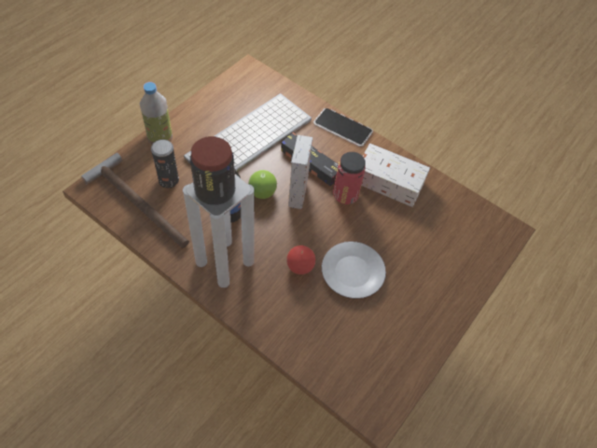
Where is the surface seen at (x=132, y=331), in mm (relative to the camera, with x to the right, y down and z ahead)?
(-570, 371, 1970)

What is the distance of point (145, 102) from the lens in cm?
144.2

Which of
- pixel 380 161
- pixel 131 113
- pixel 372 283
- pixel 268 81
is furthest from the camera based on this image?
pixel 131 113

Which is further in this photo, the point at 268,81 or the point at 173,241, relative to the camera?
the point at 268,81

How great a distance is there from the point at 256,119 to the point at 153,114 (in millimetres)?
300

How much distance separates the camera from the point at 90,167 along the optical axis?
235.0 centimetres

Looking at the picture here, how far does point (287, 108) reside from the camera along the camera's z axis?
1643 mm

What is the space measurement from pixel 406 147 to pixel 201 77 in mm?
1005

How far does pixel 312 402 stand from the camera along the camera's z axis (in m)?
1.872

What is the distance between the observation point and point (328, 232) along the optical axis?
143.6cm

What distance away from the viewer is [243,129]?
158.9 centimetres

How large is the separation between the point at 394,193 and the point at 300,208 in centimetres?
24.7

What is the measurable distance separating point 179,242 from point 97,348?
2.561 ft

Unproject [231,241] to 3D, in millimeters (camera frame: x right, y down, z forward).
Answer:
(-163, 42, 1400)

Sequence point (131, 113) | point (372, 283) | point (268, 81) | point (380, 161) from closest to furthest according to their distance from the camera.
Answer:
point (372, 283), point (380, 161), point (268, 81), point (131, 113)

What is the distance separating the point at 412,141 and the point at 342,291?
1377mm

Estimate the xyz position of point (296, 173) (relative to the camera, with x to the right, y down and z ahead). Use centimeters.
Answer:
(-0.6, -12.0, 135.4)

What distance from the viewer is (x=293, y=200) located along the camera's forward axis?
144.5cm

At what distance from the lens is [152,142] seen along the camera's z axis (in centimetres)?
154.8

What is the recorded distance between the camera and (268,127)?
1.600m

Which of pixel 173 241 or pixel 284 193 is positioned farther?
pixel 284 193

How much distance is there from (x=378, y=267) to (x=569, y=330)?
1090 millimetres

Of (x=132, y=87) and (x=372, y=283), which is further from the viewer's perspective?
(x=132, y=87)
